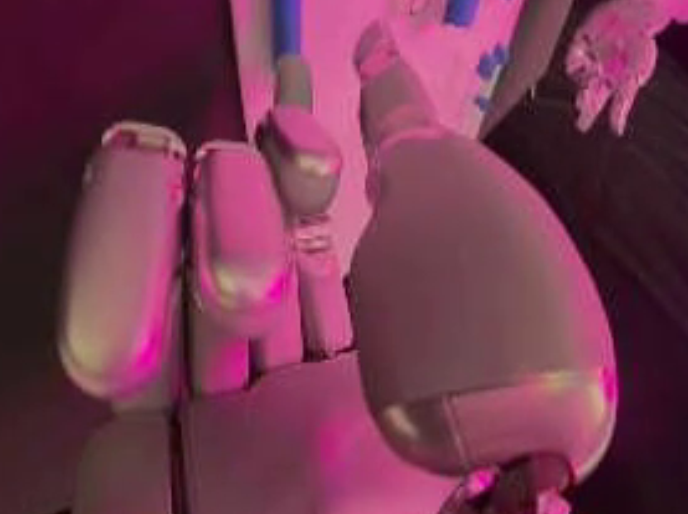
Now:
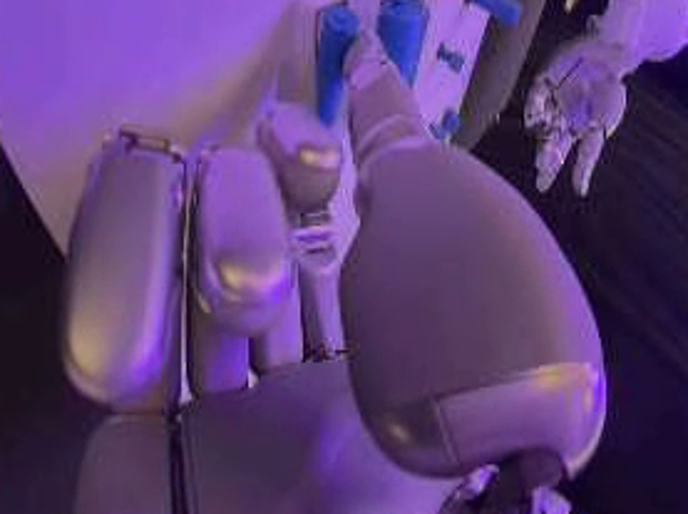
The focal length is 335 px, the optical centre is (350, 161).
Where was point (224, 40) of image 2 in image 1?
out of view
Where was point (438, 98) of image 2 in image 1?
[491, 29]
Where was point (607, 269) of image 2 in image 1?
[637, 249]
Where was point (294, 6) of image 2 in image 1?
out of view
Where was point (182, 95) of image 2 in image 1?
out of view
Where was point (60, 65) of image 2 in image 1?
out of view
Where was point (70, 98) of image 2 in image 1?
out of view
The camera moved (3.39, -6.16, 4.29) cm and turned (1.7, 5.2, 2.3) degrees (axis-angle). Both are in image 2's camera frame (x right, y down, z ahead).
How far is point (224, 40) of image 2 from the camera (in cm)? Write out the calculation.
Same point in image 1: out of view, so can't triangulate
Depth ~ 11.6 cm
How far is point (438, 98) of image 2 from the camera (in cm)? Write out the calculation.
Same point in image 1: (491, 29)
Lens distortion: too large to triangulate
Depth ~ 30.7 cm
